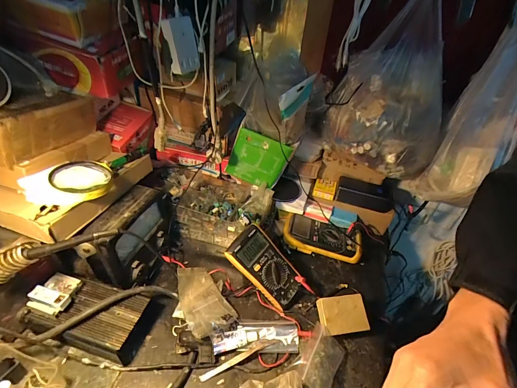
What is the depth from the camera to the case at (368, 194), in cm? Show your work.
Edges: (336, 189), (393, 202)
Actual span across the view ≈ 14.9 cm
Apparent span = √((393 − 336)² + (202 − 189)²) = 58 px
Focal length ≈ 290 px
Distance = focal length × actual span / apparent span = 290 × 14.9 / 58 = 74.5 cm
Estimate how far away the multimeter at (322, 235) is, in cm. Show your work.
Edges: (283, 229), (362, 249)
Actual span across the view ≈ 20.1 cm
Apparent span = √((362 − 283)² + (249 − 229)²) = 81 px
Distance = focal length × actual span / apparent span = 290 × 20.1 / 81 = 72.0 cm
